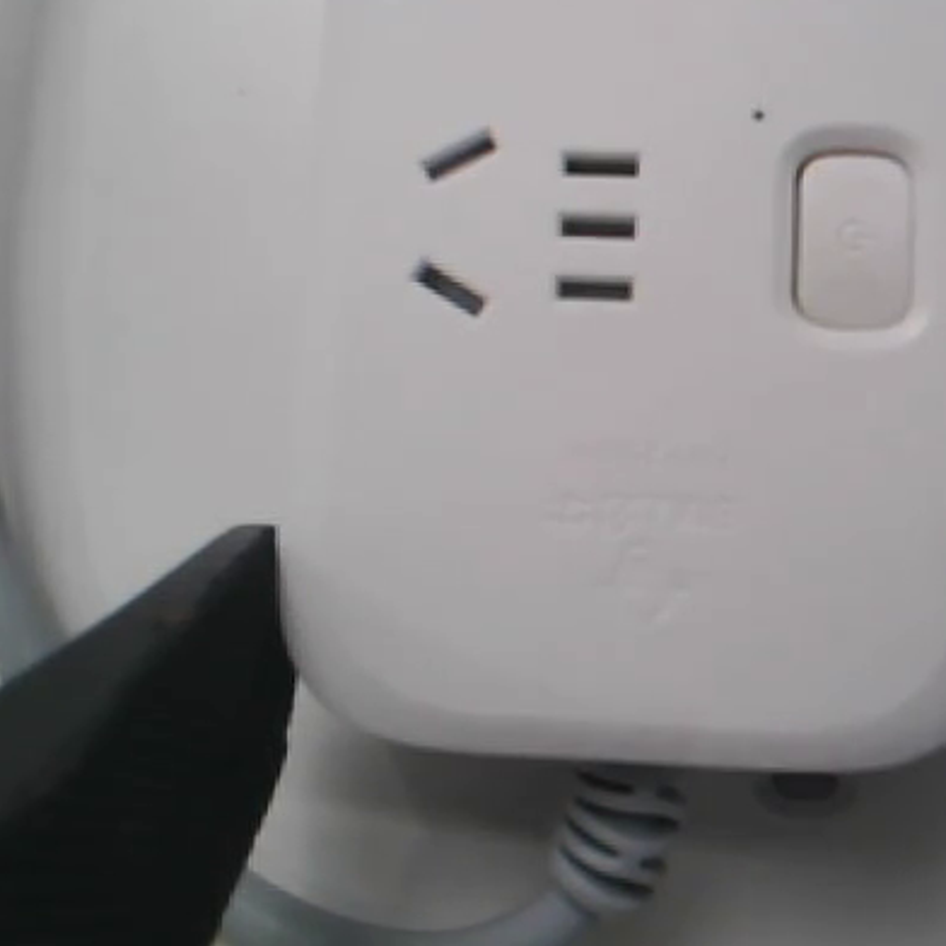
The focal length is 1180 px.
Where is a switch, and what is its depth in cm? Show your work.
Location: (853, 196)
Edges: (851, 329), (856, 156)
Apparent size = sqrt((856 - 851)^2 + (329 - 156)^2) = 173 px
True size: about 1.7 cm
Distance = focal length * true size / apparent size = 1180 * 1.7 / 173 = 11.6 cm
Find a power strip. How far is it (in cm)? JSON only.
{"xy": [660, 401], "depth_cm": 11.1}
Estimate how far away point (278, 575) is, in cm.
10.8
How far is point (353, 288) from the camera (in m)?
0.114
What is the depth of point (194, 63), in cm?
14.8
